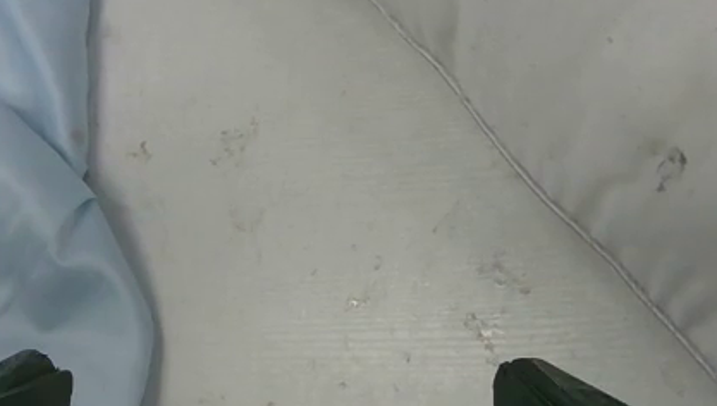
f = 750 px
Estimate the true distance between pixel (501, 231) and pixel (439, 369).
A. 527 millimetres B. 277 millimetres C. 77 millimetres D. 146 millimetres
C
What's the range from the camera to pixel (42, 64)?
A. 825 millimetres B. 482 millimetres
B
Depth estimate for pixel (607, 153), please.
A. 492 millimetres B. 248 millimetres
B
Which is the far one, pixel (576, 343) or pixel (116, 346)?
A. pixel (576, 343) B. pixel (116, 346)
B
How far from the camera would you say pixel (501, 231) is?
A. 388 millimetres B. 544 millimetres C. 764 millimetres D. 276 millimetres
A
